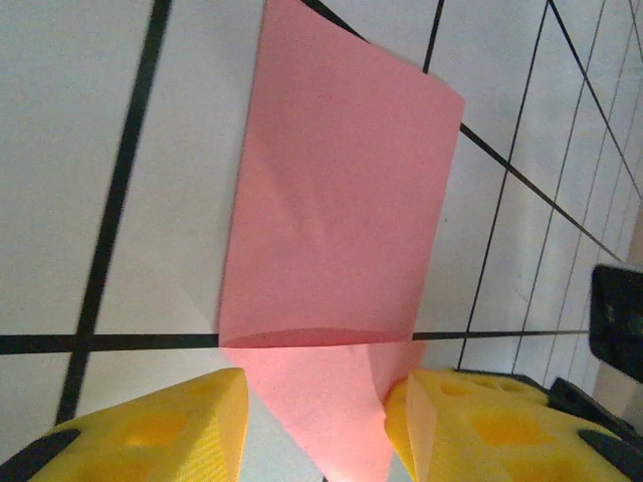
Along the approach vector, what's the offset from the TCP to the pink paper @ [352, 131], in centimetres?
Roughly 6.8cm ahead of the tips.

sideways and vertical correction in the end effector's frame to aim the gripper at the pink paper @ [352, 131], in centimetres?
Move 0.9cm right and 4.7cm up.

